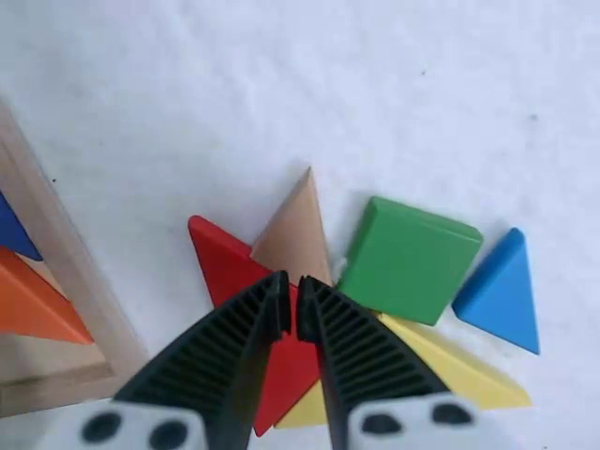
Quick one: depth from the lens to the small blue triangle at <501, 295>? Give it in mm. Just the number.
136
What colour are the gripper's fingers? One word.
Black
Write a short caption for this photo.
A gripper hovers over colourful geometric pieces beside a wooden tray.
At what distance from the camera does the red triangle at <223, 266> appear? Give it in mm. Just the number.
139
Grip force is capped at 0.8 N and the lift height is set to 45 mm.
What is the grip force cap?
0.8 N
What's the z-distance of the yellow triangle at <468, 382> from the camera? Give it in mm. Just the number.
152
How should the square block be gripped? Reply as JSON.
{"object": "square block", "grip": "close the fingers on two opposite sides", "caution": "avoid nudging neighbouring pieces"}
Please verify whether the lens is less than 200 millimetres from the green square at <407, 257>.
Yes
